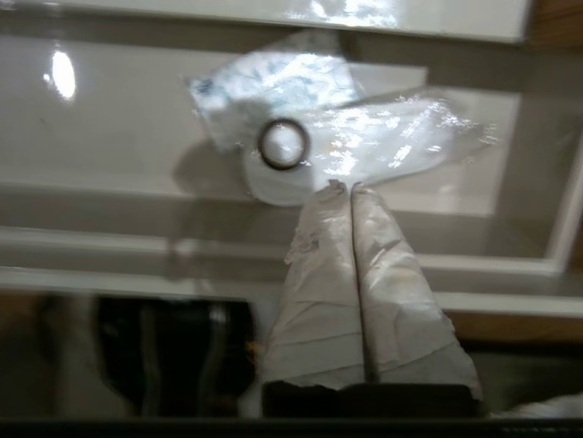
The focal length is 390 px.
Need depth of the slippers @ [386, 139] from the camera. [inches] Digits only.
19

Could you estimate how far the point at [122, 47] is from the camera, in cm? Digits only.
49

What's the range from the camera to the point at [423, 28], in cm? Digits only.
28

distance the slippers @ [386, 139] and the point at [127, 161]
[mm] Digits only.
342

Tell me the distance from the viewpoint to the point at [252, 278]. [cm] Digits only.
38

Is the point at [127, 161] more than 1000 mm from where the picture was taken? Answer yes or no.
No

